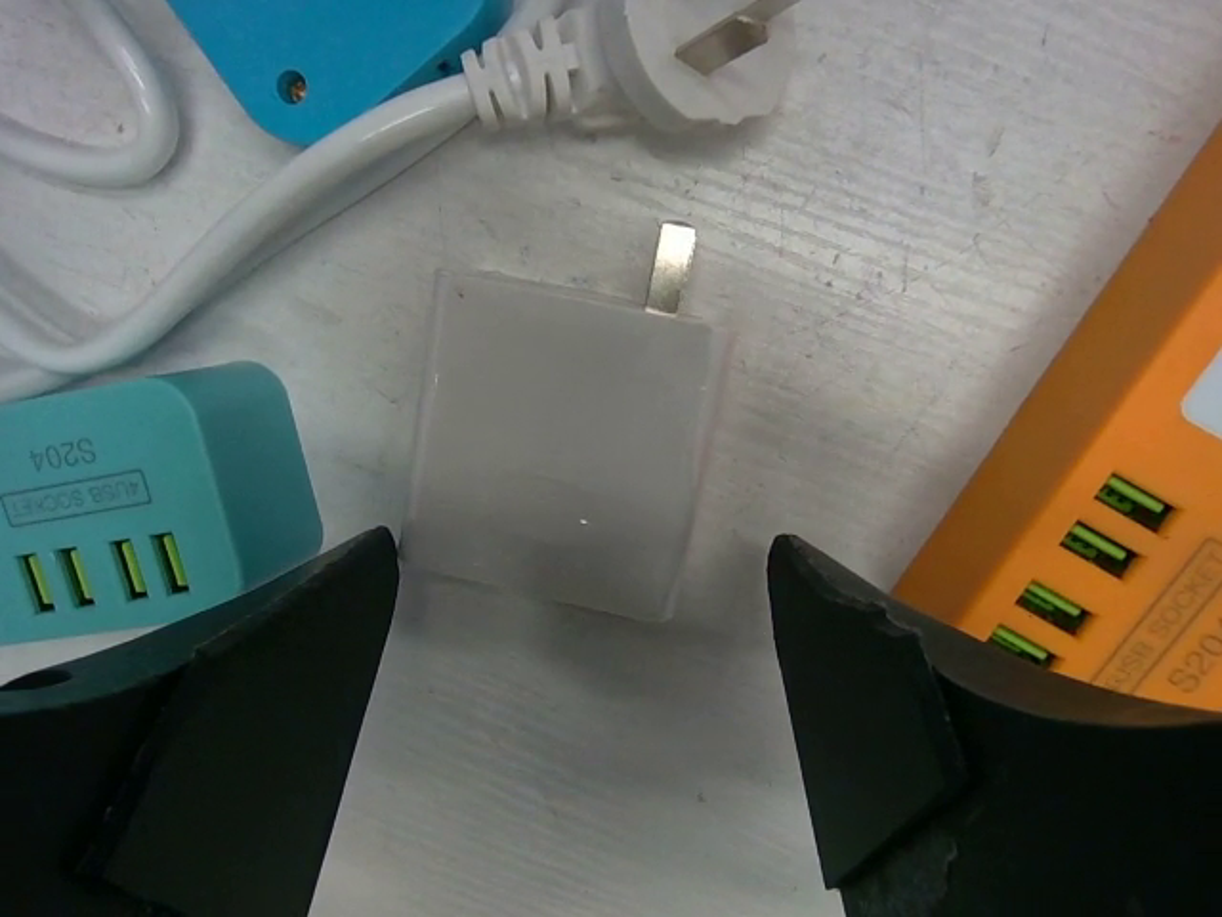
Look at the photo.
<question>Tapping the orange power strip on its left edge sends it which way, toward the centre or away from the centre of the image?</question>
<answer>away from the centre</answer>
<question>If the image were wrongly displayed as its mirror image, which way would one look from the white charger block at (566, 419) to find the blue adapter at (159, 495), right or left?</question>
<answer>right</answer>
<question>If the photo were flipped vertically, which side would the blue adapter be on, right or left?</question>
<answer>left</answer>
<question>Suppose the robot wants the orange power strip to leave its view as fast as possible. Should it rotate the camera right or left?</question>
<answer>left</answer>
